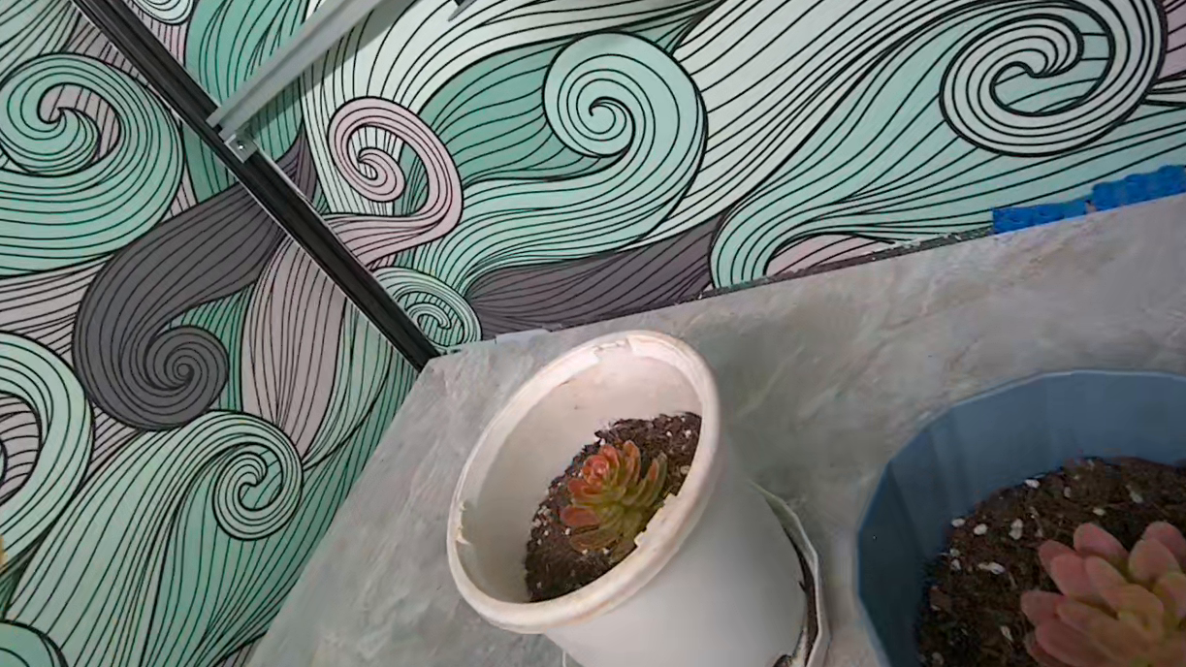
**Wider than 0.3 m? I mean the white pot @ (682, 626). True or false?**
false

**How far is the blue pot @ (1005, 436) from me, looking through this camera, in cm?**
27.0

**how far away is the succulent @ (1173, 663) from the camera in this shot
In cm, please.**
18.9

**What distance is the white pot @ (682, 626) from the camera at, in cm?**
30.0

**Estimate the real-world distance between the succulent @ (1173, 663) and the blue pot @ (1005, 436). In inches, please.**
3.6

